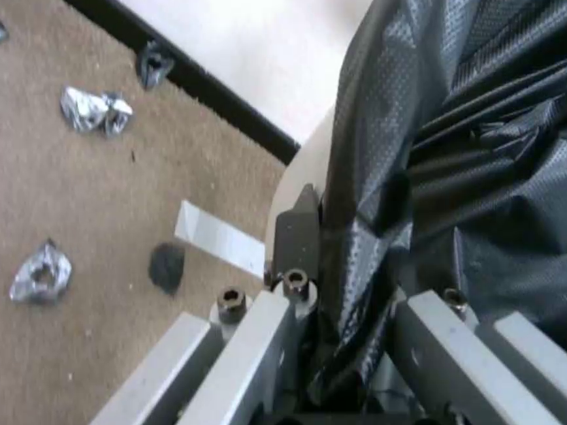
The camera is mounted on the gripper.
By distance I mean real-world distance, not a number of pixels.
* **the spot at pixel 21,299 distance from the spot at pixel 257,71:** 40.6 centimeters
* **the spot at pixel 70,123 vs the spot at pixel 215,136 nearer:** the spot at pixel 70,123
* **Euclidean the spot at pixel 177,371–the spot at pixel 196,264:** 45.9 centimeters
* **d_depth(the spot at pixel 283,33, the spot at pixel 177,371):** 41.4 centimeters
